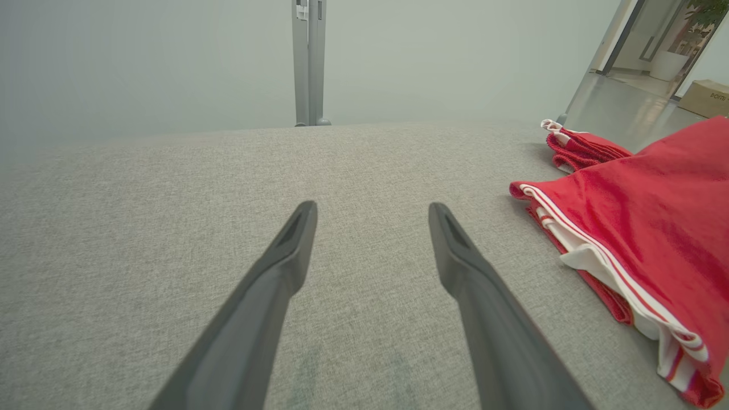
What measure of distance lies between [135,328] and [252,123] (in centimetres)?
58.6

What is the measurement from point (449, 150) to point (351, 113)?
45.1 centimetres

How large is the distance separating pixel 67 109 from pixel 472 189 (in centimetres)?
73.2

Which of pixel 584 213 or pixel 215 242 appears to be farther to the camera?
pixel 584 213

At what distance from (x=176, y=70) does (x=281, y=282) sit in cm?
64.7

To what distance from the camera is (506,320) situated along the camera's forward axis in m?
0.062

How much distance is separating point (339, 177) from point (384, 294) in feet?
0.441

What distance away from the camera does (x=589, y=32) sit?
2.956 ft

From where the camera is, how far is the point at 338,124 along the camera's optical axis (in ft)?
2.500

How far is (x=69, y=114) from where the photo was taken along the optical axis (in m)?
0.509

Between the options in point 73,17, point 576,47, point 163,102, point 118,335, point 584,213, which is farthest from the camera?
point 576,47

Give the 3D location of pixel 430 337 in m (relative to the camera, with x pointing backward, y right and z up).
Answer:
(-0.164, 0.039, -0.084)

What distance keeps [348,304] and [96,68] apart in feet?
2.146

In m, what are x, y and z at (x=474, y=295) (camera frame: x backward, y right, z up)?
(-0.070, 0.028, -0.025)

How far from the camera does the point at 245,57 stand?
0.577 meters

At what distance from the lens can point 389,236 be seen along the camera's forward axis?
8.71 inches

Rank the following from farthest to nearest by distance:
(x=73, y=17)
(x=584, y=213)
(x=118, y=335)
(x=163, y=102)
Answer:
1. (x=163, y=102)
2. (x=73, y=17)
3. (x=584, y=213)
4. (x=118, y=335)

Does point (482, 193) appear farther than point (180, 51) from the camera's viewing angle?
No

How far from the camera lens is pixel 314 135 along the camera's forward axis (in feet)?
1.203

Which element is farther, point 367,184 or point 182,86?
point 182,86

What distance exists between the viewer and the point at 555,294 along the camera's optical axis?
0.201 meters

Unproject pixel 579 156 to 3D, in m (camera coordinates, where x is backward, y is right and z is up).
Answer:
(-0.343, 0.272, 0.051)

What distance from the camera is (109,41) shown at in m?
0.473
